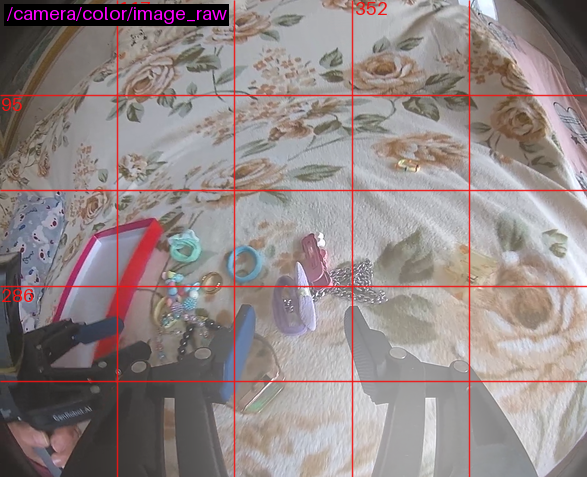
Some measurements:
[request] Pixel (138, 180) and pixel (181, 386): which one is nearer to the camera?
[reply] pixel (181, 386)
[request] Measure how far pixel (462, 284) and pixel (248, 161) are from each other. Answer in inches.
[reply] 13.3
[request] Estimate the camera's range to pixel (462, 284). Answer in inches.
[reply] 5.3
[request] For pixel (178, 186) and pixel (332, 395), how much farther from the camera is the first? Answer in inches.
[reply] 10.1
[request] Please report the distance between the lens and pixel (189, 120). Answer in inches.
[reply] 17.0
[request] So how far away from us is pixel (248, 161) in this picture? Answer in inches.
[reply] 13.5
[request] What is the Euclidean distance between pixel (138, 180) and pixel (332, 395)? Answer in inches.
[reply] 24.4
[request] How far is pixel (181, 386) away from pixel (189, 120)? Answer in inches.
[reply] 22.3
